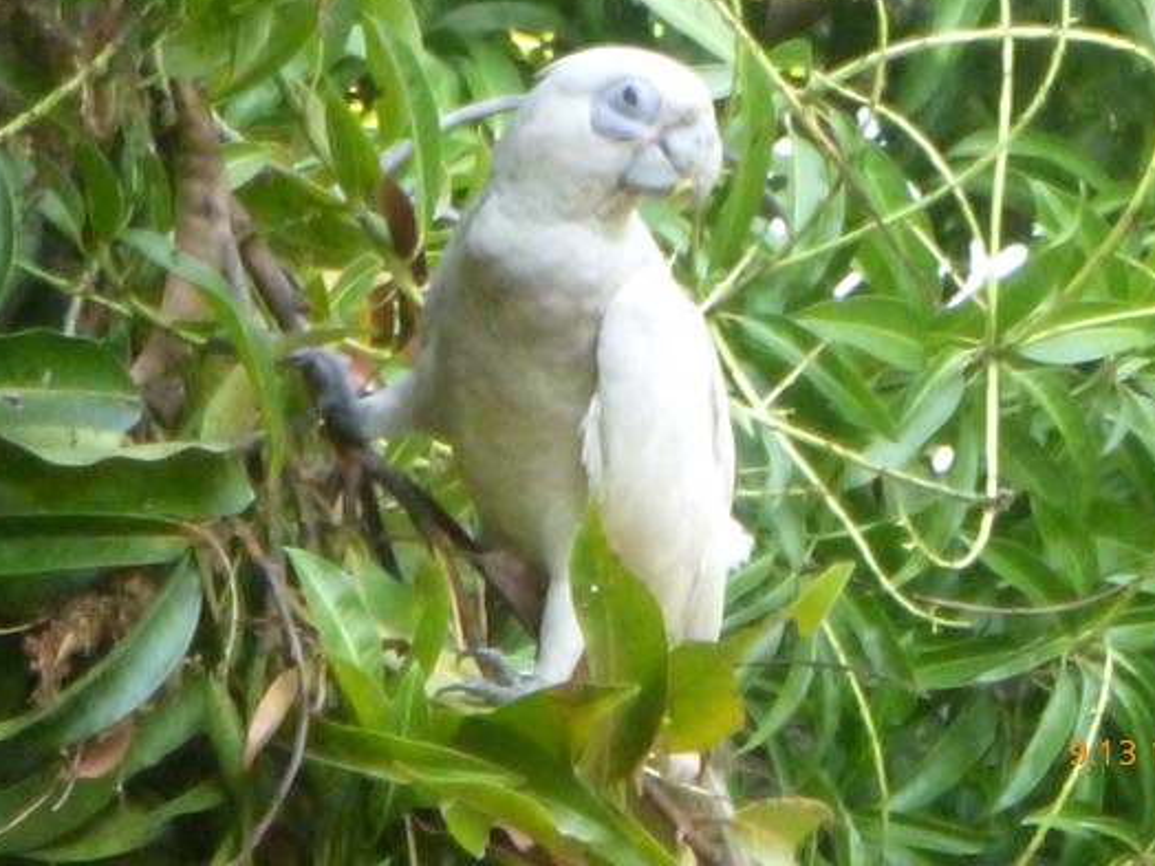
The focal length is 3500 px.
Out of the green leaf at (618, 651) and the white cockatoo at (585, 347), the one further from the camera is the white cockatoo.
Out of the point at (115, 574) and the point at (646, 76), the one further from the camera is the point at (646, 76).
The 3D distance between the white cockatoo at (585, 347) and the green leaf at (618, 651) comes to 1 ft.
Measured from the camera, the point at (45, 287) is 4 ft away.
Seen from the camera, the point at (289, 230) lies at a depth of 5 ft.
